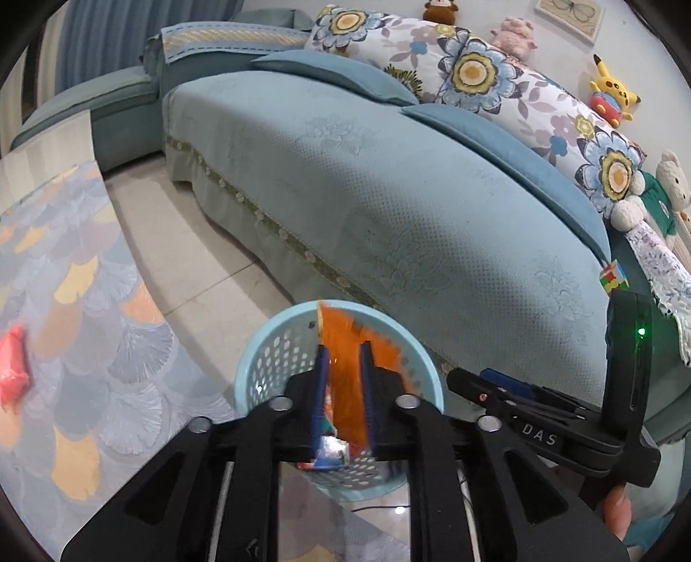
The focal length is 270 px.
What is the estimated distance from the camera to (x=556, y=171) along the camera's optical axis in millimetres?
497

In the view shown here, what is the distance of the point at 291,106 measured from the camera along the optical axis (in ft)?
1.52

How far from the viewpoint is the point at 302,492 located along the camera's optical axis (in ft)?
0.37

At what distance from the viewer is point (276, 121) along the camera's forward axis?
0.42 meters

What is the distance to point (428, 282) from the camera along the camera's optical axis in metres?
0.38

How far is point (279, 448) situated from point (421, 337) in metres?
0.41

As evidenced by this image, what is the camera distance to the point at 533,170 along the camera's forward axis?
1.604 feet

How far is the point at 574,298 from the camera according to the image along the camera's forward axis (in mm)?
304

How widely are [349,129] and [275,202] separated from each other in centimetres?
20.2

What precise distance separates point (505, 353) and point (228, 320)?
1.901ft

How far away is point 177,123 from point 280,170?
580 mm

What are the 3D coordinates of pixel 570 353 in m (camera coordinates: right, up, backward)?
(0.322, -0.097, -0.270)

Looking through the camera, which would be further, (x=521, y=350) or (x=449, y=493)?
(x=521, y=350)

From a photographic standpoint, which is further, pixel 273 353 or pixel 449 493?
pixel 273 353

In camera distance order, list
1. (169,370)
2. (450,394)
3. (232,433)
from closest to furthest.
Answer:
(232,433), (169,370), (450,394)

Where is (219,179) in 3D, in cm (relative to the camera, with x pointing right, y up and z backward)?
(-33.0, 27.9, -59.9)

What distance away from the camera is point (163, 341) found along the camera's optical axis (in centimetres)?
14.2

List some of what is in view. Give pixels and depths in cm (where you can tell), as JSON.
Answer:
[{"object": "orange snack wrapper", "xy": [346, 346]}, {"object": "patterned worktop", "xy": [65, 303]}, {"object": "teal sofa", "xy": [432, 195], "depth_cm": 35.1}, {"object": "red scrap", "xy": [13, 372]}]
